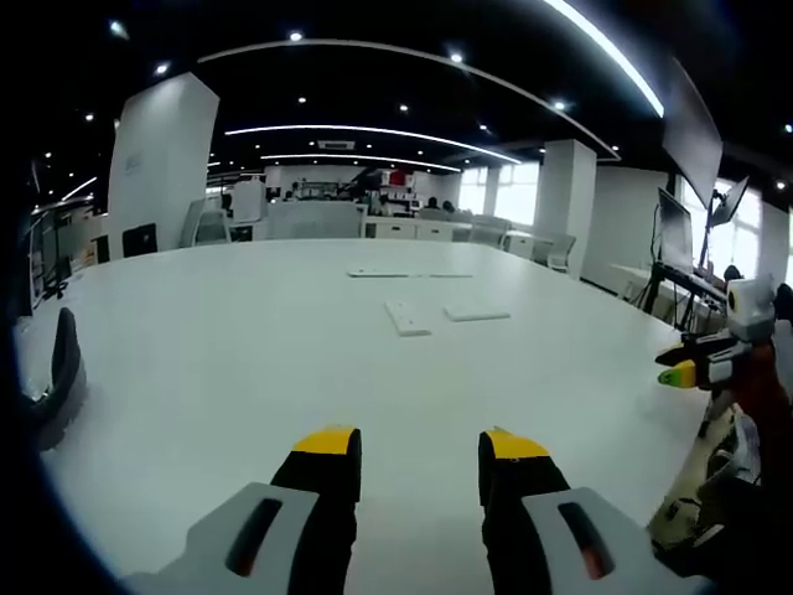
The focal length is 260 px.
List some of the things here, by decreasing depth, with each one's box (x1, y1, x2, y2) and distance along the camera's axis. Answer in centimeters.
office chair: [418, 208, 451, 221]; 413.8 cm
office chair: [546, 234, 576, 273]; 319.5 cm
white cabinet: [507, 237, 534, 259]; 299.3 cm
office chair: [470, 214, 512, 249]; 261.9 cm
white cabinet: [416, 222, 453, 242]; 259.1 cm
white cabinet: [375, 222, 416, 239]; 247.5 cm
office chair: [193, 209, 230, 245]; 173.7 cm
office chair: [266, 201, 362, 239]; 121.5 cm
white rectangular block: [444, 301, 510, 322]; 40.8 cm
white rectangular block: [385, 301, 431, 337]; 36.6 cm

